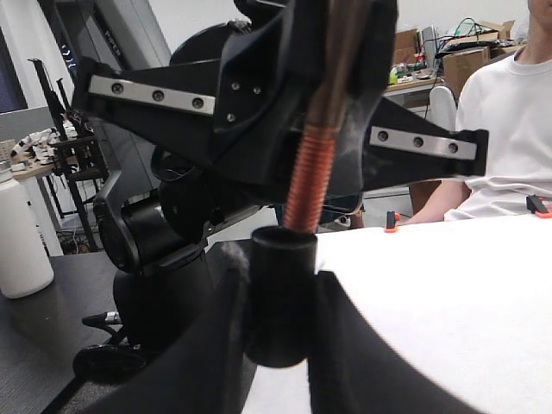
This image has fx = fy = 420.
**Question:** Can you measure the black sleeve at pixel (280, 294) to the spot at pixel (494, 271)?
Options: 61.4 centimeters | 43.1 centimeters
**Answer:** 43.1 centimeters

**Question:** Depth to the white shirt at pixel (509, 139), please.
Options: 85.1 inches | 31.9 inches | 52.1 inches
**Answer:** 31.9 inches

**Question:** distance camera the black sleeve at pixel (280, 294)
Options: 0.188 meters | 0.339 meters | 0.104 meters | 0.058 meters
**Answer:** 0.104 meters

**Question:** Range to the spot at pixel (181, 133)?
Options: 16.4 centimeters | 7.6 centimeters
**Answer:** 16.4 centimeters

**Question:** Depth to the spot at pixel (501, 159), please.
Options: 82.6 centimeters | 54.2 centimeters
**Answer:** 82.6 centimeters

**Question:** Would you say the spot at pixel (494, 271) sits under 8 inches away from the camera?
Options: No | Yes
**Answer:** No

